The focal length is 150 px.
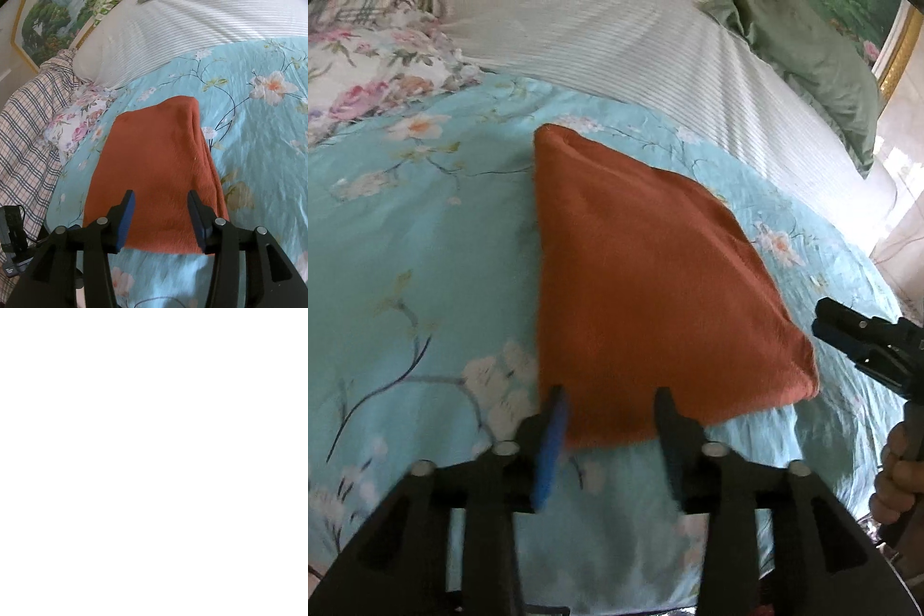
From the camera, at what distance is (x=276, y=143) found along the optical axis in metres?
0.14

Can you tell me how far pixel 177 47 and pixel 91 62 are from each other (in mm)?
436

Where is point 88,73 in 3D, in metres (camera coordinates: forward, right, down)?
(0.653, -0.363, -0.436)

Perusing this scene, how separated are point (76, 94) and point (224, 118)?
2.621 ft

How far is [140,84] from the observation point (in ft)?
1.78

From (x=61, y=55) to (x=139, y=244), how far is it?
1.10 m

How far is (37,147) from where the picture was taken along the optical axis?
532 millimetres

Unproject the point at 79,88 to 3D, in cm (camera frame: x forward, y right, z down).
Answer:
(72.4, -44.4, -39.0)

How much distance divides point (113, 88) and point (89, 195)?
608 millimetres

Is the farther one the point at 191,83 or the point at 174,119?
the point at 191,83

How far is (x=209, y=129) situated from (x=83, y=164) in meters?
0.41

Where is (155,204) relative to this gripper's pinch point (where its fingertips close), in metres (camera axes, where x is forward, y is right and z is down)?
(0.039, -0.005, 0.022)

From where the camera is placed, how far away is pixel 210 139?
22.6 cm

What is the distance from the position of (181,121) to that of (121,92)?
50.4 centimetres

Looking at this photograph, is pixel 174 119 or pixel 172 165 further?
pixel 174 119

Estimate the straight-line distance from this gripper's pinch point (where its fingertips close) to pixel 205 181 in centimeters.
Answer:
5.5

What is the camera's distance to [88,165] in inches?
17.15

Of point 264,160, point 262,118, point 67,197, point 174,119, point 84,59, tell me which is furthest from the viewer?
point 84,59

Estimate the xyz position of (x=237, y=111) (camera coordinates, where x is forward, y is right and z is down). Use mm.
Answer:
(230, 151, -78)

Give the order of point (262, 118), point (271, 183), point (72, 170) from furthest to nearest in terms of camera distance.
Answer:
point (72, 170)
point (262, 118)
point (271, 183)

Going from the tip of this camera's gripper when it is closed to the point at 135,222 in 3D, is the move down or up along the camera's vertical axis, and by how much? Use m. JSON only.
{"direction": "down", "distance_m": 0.047}

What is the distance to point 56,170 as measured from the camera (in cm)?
56.9

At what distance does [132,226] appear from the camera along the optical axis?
16.8cm

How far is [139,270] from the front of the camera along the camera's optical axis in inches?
5.74

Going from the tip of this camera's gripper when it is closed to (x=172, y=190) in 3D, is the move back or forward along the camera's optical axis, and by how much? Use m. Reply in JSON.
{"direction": "forward", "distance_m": 0.037}

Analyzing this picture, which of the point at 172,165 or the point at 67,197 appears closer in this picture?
the point at 172,165

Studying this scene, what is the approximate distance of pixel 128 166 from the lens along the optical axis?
0.765 ft
